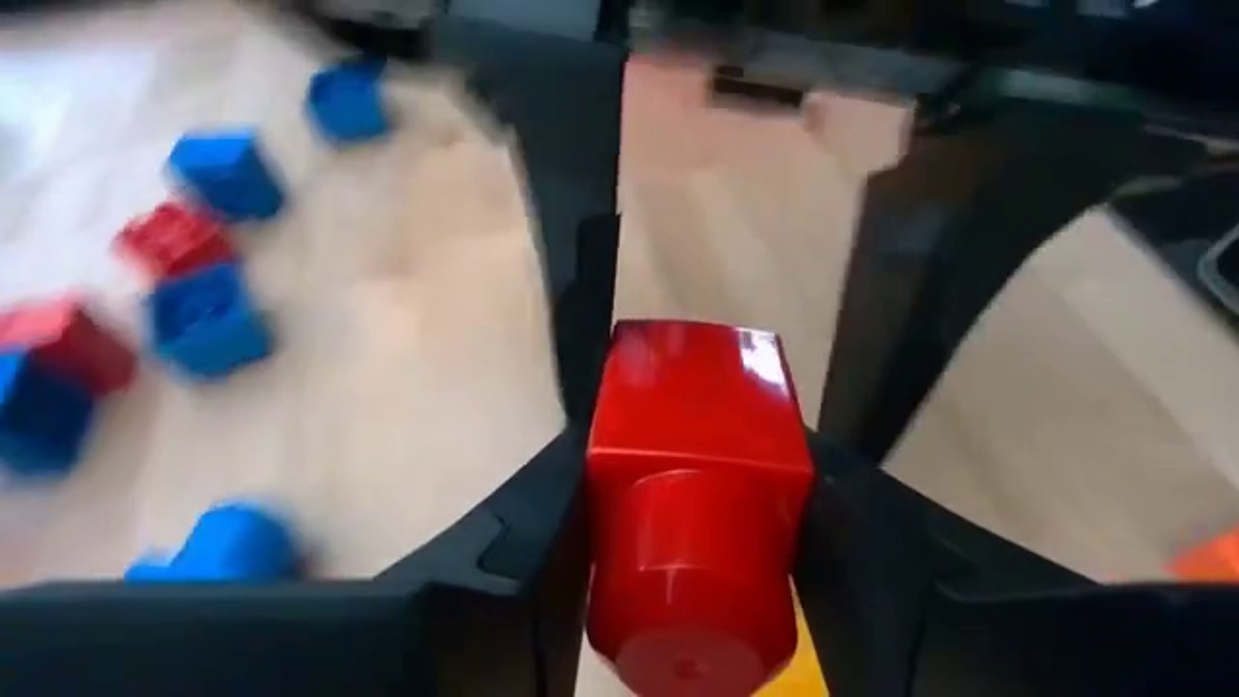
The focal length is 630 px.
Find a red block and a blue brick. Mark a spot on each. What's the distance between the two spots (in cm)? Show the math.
Red block: pixel (49, 328), depth ≈ 20.2 cm
Blue brick: pixel (208, 328), depth ≈ 21.0 cm
Offset across the image ≈ 4.7 cm
Depth offset = 21.0 − 20.2 = 0.8 cm
Distance = √(offset across the image² + depth offset²) = √(4.7² + 0.8²) = 4.8 cm
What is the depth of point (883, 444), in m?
0.127
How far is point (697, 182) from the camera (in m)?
0.277
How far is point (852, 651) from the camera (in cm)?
7.5
